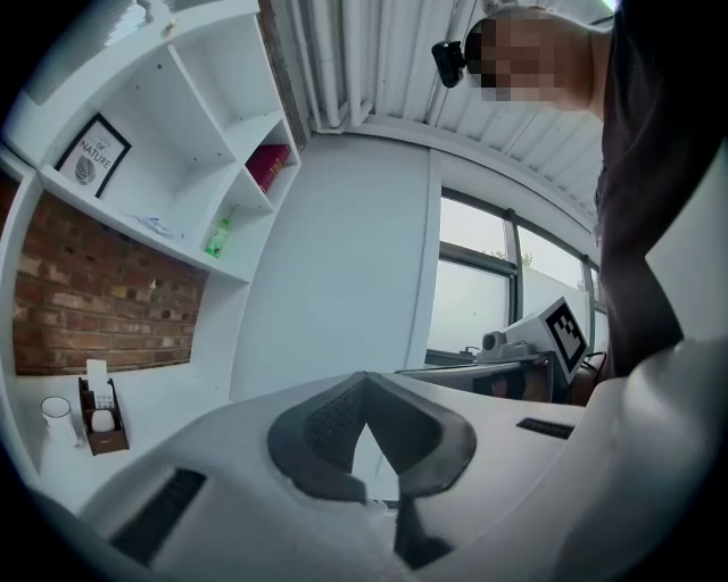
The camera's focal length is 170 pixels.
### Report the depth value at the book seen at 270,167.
22.0 inches

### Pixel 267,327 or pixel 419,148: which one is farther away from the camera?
pixel 419,148

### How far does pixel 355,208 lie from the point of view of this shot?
41.5 inches

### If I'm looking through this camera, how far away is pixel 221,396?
20.5 inches

